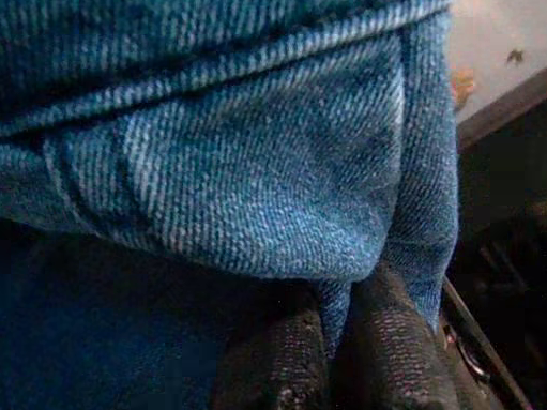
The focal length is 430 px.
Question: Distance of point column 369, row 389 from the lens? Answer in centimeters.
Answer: That's 5.9 cm.

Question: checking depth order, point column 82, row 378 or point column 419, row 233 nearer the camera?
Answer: Point column 419, row 233 sits closer.

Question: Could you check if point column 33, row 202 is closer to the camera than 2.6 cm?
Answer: no

